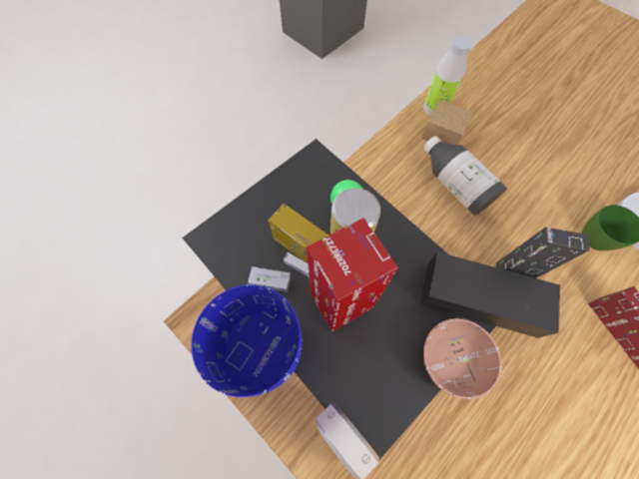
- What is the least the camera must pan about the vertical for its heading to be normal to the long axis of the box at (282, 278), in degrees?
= 10
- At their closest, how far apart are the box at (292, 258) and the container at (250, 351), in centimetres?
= 7.2
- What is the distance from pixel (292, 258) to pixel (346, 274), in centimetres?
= 21.0
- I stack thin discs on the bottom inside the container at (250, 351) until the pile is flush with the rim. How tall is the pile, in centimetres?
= 12.1
